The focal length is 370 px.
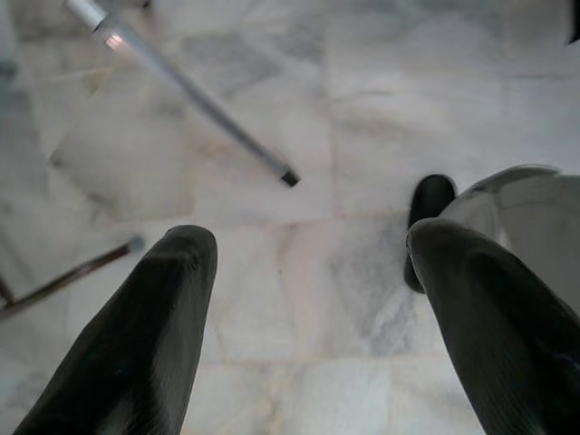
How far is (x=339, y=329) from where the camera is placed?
65.1 cm

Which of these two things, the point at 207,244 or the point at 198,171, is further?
the point at 198,171

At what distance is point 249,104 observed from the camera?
0.657 meters

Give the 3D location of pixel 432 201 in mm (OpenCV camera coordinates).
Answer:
(227, -26, 596)

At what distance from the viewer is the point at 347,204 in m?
0.635

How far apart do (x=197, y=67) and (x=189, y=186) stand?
221 mm

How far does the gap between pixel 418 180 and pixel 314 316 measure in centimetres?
29.8

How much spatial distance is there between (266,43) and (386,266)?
0.444 m

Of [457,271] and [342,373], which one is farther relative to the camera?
[342,373]

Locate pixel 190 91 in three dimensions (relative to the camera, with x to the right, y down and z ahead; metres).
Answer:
(-0.124, -0.152, 0.441)

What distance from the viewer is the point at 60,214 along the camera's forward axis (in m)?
0.816

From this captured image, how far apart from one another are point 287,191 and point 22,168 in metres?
0.644

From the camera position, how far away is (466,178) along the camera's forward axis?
1.962 ft

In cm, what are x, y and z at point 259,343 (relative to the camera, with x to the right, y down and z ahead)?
(-6.2, 23.3, 68.0)

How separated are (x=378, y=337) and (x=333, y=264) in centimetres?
14.9

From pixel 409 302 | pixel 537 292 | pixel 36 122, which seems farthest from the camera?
pixel 36 122

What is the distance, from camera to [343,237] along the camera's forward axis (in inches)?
25.19

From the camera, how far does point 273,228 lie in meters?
0.662

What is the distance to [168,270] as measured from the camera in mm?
71

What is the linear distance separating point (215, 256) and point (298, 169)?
1.817 ft

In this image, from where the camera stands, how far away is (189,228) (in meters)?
0.093

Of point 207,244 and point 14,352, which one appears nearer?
point 207,244

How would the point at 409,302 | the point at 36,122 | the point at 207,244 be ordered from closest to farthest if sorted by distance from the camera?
the point at 207,244
the point at 409,302
the point at 36,122
